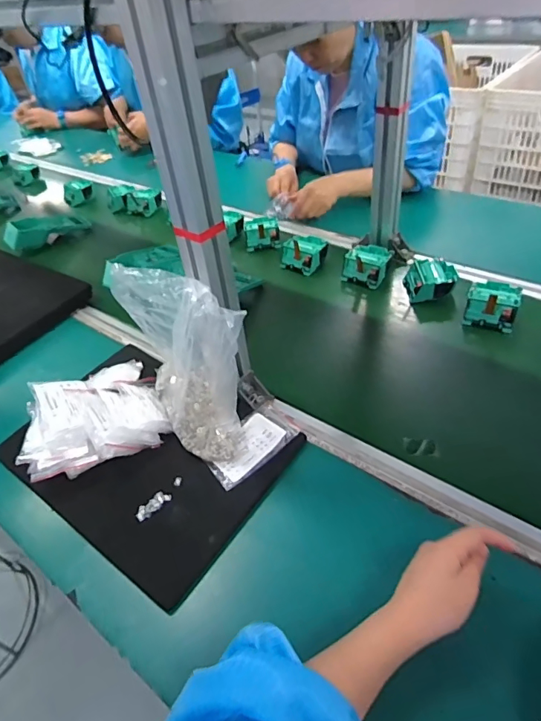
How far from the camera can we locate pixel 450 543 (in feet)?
1.303

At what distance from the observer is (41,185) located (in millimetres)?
1413

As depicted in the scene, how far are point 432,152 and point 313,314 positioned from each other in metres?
0.509

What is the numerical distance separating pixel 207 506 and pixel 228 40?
47.6cm

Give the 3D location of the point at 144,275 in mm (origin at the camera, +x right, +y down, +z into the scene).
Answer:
(-135, -91, 492)

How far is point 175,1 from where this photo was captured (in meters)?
0.365

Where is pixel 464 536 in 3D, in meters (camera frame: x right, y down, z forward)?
(0.169, 0.153, 0.400)

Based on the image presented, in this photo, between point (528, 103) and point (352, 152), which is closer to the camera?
point (352, 152)

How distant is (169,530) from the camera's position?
0.516 meters

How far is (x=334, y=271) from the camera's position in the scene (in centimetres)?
88.6

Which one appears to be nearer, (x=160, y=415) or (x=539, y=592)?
(x=539, y=592)

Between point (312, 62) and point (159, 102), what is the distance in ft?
2.298

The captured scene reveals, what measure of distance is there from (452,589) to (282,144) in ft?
3.701

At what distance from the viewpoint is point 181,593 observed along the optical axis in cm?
46.6

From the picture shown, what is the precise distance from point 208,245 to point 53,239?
30.89 inches

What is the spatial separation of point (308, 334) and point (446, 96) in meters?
0.625

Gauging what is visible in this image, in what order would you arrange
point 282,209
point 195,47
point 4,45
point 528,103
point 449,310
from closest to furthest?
point 195,47
point 449,310
point 282,209
point 528,103
point 4,45

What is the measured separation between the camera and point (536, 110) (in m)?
1.323

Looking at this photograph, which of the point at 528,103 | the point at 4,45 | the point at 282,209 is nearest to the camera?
the point at 282,209

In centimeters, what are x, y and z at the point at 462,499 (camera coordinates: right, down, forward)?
(21.3, 15.4, 51.0)

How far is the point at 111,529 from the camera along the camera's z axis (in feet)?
1.704

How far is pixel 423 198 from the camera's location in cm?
108.0

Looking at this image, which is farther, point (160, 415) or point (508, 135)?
point (508, 135)
